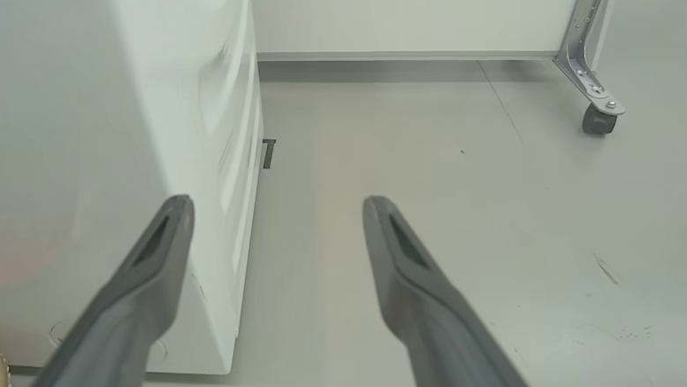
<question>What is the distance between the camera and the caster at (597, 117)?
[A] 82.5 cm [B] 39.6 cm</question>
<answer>[A] 82.5 cm</answer>
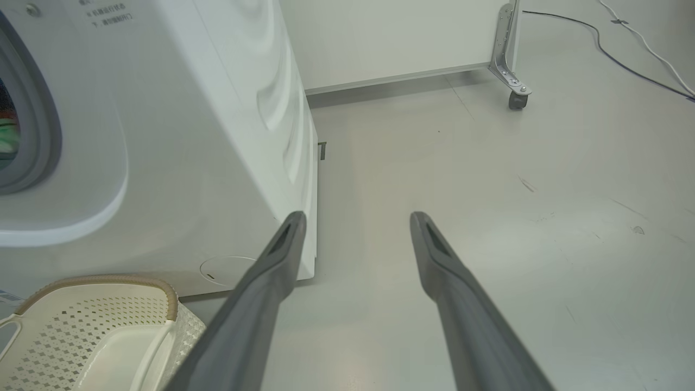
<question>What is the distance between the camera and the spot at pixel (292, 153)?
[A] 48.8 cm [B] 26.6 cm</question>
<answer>[A] 48.8 cm</answer>
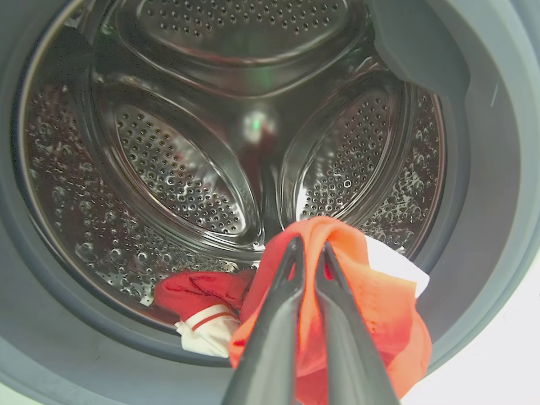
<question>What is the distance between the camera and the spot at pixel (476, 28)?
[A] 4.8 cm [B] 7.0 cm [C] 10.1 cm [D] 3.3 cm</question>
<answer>[C] 10.1 cm</answer>
